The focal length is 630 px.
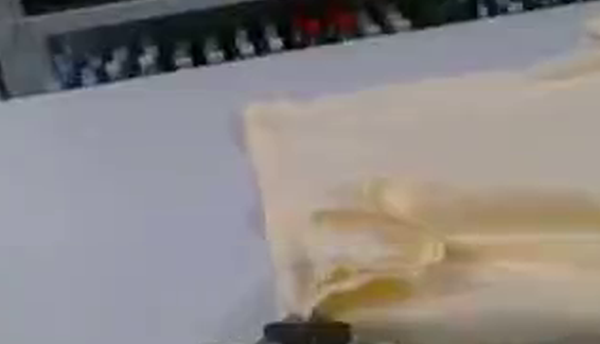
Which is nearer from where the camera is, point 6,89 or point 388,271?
point 388,271

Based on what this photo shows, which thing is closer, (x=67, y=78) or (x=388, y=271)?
(x=388, y=271)

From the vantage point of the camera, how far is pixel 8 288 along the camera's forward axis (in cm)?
33.7

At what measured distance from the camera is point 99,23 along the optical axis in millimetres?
1322

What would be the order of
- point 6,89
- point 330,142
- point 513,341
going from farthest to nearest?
1. point 6,89
2. point 330,142
3. point 513,341

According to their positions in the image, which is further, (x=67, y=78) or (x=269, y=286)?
(x=67, y=78)

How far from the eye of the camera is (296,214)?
1.181 ft

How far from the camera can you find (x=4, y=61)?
1270mm

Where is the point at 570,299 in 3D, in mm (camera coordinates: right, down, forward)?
(115, 55, 271)

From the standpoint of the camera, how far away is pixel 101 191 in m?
0.425

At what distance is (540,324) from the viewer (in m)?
0.263

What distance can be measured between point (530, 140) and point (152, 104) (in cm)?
32.3

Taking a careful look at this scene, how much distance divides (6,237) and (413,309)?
10.27 inches

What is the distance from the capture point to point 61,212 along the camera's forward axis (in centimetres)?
40.7

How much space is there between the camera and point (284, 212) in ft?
1.195

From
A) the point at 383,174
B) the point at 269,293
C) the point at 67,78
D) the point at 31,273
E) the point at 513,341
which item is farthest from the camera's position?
the point at 67,78

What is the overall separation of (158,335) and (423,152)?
214mm

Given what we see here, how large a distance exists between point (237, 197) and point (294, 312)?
0.426ft

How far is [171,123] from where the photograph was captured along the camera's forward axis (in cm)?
52.2

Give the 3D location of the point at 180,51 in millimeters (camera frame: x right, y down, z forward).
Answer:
(-283, -282, 1463)

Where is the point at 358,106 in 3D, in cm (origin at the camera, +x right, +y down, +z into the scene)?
(4.4, -5.0, 48.7)

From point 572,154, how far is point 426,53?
0.763 feet

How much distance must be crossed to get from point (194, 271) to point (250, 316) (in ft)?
0.171
